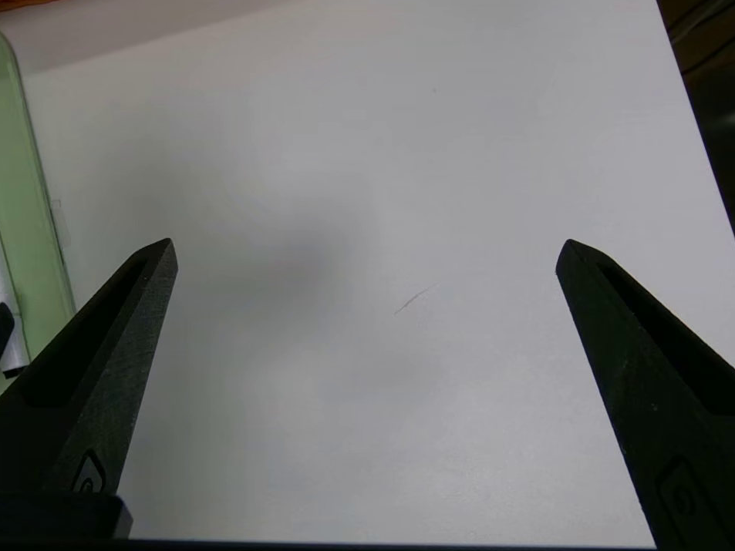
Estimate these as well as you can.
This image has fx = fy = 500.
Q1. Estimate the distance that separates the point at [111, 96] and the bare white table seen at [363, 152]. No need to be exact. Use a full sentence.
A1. The point at [111, 96] and the bare white table seen at [363, 152] are 17 cm apart.

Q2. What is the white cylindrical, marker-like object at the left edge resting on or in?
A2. The light green tray-like object

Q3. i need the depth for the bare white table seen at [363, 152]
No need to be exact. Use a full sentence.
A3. From the look of it, the bare white table seen at [363, 152] is 32 cm from the camera.

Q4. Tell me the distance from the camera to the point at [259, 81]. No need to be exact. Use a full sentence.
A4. The camera sees the point at [259, 81] at a depth of 32 cm.

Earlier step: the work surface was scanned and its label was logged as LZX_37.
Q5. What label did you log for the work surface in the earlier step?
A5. LZX_37

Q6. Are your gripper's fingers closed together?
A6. No, they are wide apart.

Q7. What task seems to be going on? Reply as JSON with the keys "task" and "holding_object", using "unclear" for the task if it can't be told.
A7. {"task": "unclear", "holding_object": false}

